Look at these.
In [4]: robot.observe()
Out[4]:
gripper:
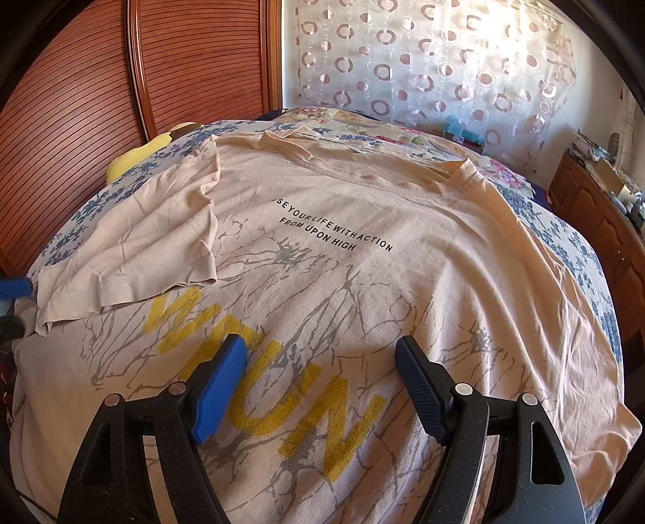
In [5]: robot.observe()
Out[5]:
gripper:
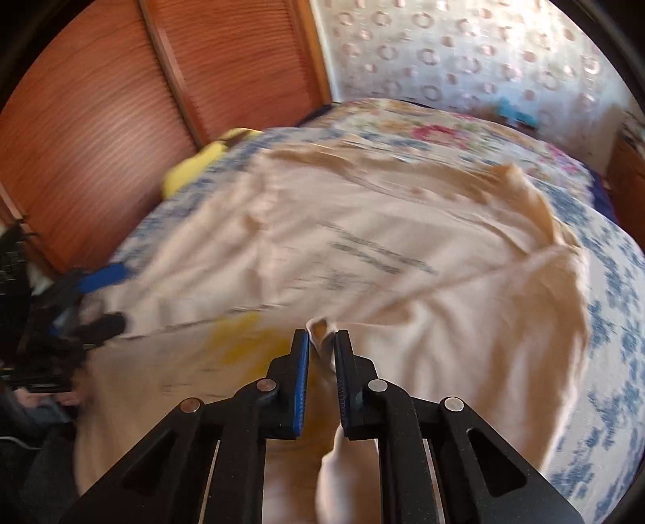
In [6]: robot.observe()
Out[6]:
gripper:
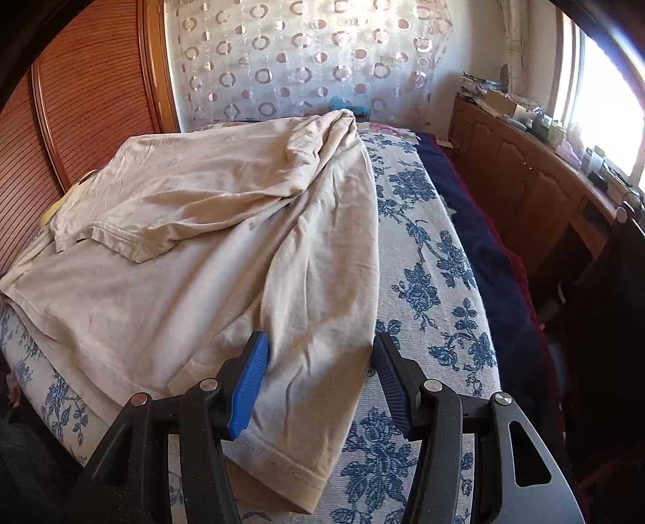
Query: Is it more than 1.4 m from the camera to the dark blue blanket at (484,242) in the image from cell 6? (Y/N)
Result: N
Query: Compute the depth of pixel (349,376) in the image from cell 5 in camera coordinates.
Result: 0.086 m
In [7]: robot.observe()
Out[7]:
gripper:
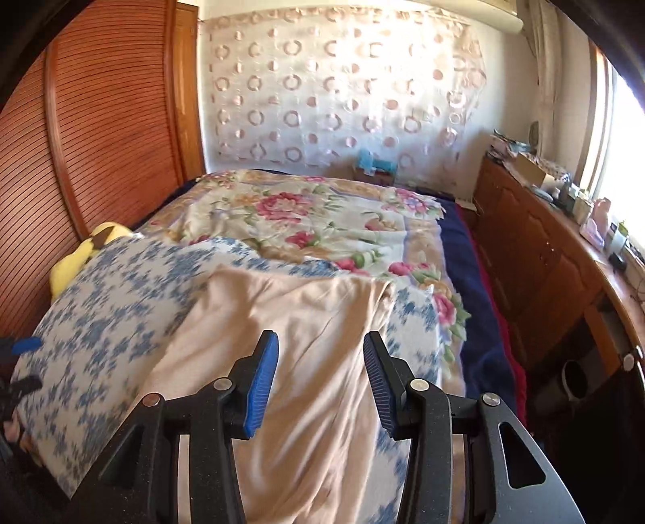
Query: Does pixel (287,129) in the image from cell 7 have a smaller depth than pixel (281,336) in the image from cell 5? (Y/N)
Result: N
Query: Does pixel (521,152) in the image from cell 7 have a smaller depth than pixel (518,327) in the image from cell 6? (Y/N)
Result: N
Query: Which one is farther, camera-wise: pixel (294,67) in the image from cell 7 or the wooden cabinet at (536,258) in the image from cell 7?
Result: Pixel (294,67) in the image from cell 7
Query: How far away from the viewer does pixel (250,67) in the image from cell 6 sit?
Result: 1.478 m
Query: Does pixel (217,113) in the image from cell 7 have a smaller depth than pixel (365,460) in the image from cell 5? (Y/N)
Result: N
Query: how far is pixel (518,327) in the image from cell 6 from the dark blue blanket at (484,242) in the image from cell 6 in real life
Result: 0.286 m
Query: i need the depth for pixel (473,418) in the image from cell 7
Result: 0.063 m
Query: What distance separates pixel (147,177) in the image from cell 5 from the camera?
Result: 0.650 m
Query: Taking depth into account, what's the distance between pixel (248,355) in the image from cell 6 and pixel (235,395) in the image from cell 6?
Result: 0.025 m
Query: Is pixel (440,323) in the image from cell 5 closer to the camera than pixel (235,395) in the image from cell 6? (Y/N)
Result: N
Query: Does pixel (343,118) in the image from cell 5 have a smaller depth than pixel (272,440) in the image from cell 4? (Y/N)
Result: N
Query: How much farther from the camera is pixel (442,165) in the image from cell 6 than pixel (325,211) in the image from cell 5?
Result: 0.892 m
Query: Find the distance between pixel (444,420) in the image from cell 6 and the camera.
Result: 0.061 m
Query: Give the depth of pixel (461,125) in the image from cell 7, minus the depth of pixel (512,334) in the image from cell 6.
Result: 1.007 m
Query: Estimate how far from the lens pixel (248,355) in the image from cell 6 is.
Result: 0.100 m
